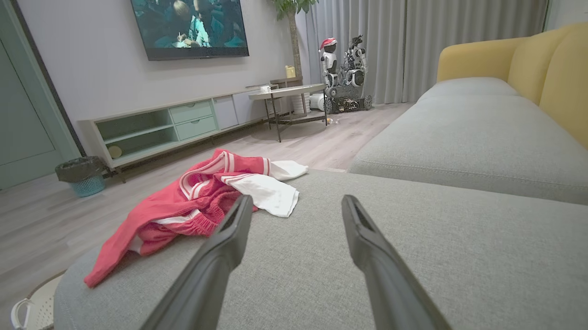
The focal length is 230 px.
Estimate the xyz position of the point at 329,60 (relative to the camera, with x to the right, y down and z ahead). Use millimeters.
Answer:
(527, -1875, 3424)

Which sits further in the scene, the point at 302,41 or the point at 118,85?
the point at 302,41

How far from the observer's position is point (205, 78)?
2457 mm

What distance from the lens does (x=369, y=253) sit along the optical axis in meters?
0.078

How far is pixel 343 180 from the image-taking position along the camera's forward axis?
455 millimetres

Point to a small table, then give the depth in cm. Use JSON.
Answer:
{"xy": [290, 93], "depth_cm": 205.3}

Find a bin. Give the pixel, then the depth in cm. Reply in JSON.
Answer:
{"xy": [82, 174], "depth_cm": 150.0}

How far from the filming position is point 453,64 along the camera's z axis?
2.219 m

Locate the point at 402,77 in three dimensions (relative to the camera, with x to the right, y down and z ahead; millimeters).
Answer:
(1567, -1543, 3251)

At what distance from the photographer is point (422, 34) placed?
2.921 metres

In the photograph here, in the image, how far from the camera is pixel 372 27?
320.3cm

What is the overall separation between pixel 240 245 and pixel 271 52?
3.623 m

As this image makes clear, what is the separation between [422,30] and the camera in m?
2.905

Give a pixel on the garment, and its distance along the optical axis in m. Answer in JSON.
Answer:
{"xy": [193, 202], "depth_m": 0.349}

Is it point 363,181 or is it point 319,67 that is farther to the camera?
point 319,67

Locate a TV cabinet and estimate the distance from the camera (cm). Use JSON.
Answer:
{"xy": [174, 123], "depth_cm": 198.8}

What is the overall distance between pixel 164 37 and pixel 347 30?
262.6cm

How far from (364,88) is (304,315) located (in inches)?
154.95

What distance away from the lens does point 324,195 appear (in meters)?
0.393

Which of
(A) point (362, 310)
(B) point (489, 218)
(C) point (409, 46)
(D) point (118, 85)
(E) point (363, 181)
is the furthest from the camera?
(C) point (409, 46)

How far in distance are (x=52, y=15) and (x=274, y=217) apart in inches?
91.58
